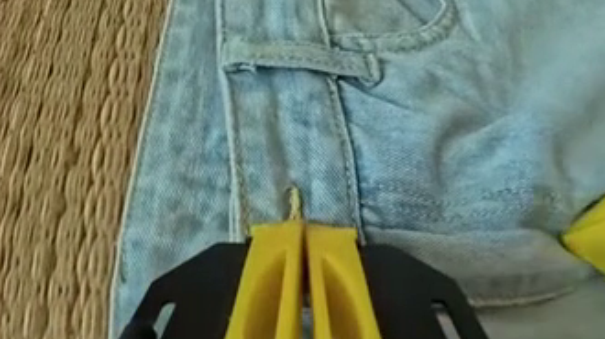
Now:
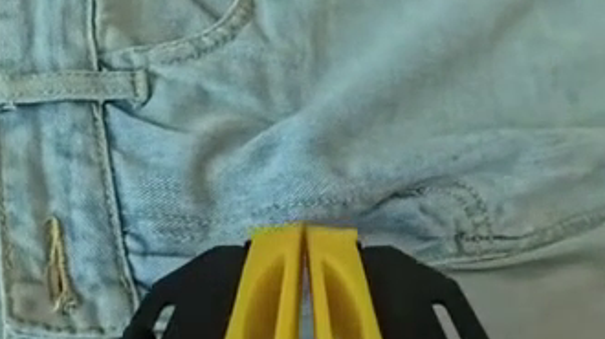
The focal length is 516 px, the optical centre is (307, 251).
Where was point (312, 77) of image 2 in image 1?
[514, 82]
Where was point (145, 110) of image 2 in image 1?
[380, 89]
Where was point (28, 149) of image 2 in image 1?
[266, 112]
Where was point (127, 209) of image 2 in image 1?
[367, 182]
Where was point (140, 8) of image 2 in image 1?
[357, 0]
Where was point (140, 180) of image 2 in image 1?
[382, 153]
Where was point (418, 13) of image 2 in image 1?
[591, 36]
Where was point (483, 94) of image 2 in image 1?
out of view
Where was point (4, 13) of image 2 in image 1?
out of view
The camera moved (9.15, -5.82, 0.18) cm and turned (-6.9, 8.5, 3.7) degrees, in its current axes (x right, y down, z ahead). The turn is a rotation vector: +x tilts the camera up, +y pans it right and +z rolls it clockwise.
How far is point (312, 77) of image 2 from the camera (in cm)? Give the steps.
In image 1: (514, 82)
Lens distortion: too large to triangulate
Estimated depth ~ 35.9 cm
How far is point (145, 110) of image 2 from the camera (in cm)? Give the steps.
In image 1: (380, 89)
Lens distortion: too large to triangulate
Estimated depth ~ 31.2 cm
